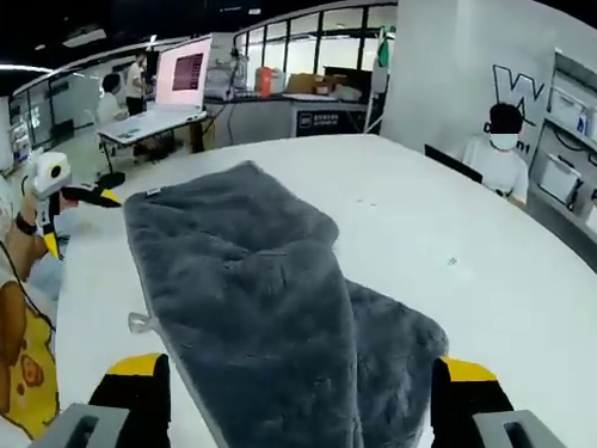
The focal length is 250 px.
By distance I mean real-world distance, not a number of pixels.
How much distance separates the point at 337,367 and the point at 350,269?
167 mm

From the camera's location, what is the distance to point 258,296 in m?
0.286

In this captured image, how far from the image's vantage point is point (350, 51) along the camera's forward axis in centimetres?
323.3

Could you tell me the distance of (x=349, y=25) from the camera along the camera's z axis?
119.94 inches

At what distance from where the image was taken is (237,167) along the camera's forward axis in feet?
1.981

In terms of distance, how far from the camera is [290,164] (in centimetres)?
69.1

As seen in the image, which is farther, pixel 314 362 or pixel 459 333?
pixel 459 333

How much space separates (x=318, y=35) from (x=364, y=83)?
1979 millimetres

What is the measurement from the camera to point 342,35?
3.227 metres

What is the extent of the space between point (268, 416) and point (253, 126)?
2.098m

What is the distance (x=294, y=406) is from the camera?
0.179 meters

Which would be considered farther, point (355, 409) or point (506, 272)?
point (506, 272)

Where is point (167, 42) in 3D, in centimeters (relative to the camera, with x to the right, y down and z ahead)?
(-271.1, -383.4, 370.1)

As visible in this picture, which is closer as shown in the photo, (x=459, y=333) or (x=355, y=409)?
(x=355, y=409)

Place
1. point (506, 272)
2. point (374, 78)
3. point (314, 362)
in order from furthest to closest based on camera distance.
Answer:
point (374, 78)
point (506, 272)
point (314, 362)

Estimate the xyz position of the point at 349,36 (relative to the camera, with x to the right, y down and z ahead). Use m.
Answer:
(0.783, -3.003, 3.134)

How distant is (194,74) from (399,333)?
0.789 metres

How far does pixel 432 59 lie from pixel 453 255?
8.300 feet

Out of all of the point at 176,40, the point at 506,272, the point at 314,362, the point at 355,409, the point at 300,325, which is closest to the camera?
the point at 355,409

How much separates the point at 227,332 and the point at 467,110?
2577 mm

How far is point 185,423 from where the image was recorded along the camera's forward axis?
16.3 cm

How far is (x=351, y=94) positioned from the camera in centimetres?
240.4

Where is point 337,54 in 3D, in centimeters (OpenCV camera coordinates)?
(62.2, -281.5, 344.3)
